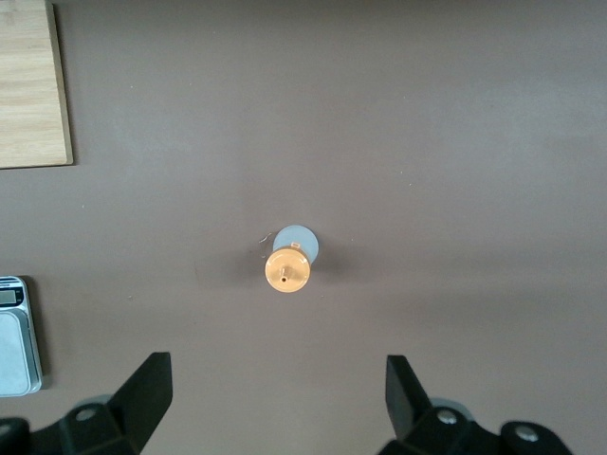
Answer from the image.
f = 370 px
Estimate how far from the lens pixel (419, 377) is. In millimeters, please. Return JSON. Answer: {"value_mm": 610}
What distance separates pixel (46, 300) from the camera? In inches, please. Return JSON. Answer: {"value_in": 24.2}
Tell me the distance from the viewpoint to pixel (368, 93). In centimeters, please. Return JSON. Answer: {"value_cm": 55.3}
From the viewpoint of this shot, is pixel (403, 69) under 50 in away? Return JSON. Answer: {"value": true}
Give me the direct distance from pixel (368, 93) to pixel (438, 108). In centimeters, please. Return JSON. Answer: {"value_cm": 10.9}
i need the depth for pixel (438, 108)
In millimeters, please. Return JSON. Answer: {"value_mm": 553}
